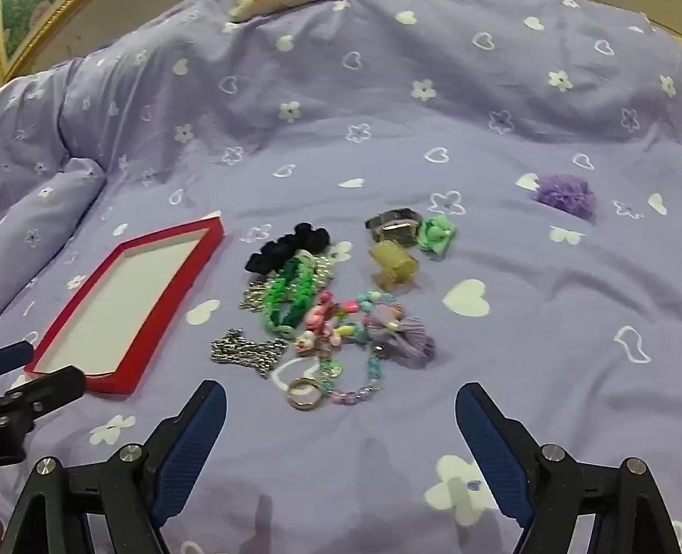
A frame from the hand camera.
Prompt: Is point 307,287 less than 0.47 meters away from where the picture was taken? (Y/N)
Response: Y

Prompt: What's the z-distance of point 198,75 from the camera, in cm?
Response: 54.5 centimeters

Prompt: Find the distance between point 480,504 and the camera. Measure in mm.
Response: 116 millimeters

